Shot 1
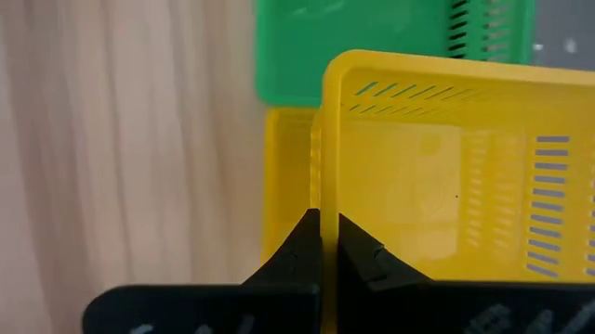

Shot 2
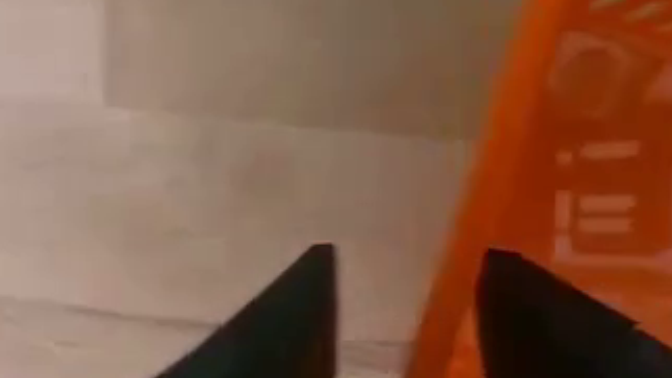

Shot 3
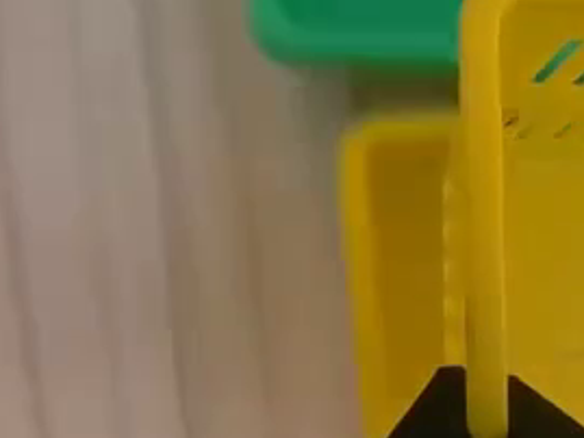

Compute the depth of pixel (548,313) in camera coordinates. 15.2 centimeters
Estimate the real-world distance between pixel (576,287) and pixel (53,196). 14.1 centimeters
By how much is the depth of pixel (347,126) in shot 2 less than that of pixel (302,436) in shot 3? 7.2 centimeters
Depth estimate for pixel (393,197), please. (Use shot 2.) 14.8 centimeters
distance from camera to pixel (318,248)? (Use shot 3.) 21.5 centimeters
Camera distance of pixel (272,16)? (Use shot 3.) 14.8 centimeters
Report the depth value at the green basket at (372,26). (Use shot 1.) 20.9 centimeters
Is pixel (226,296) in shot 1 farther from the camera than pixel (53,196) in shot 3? No
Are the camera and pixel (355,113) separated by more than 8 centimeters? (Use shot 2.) Yes
